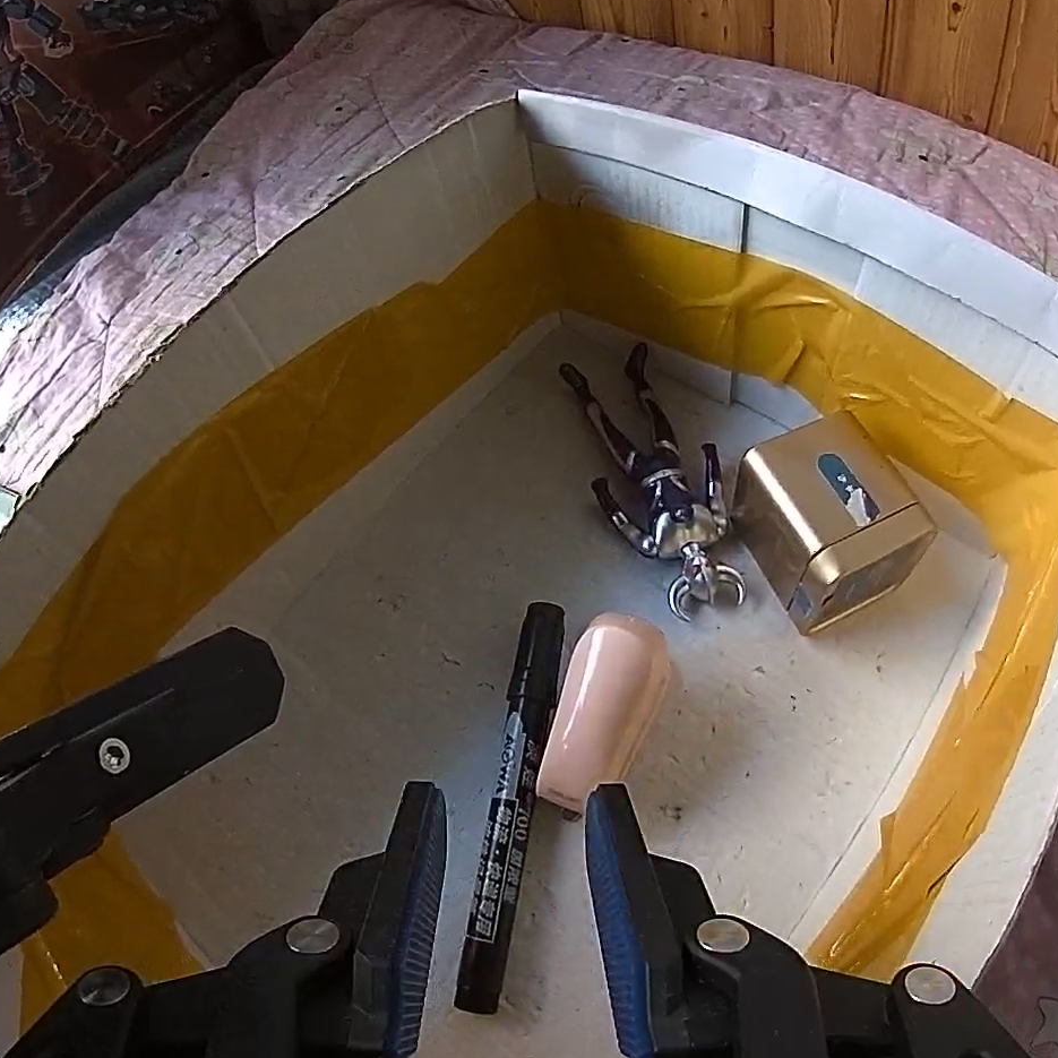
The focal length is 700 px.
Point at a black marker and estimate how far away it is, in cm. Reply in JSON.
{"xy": [515, 796], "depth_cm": 21.0}
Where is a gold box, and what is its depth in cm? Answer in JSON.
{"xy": [831, 525], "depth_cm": 19.0}
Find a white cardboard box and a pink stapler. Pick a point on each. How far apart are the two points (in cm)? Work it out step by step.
White cardboard box: at (827, 186), depth ≈ 15.4 cm
Pink stapler: at (607, 715), depth ≈ 19.0 cm
Offset in the image plane ≈ 16.3 cm
Depth offset = 19.0 - 15.4 = 3.6 cm
Total distance = √(offset in the image plane² + depth offset²) = √(16.3² + 3.6²) = 16.7 cm
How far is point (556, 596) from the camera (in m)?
0.247
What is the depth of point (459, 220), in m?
0.211
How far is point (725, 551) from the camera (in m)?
0.242
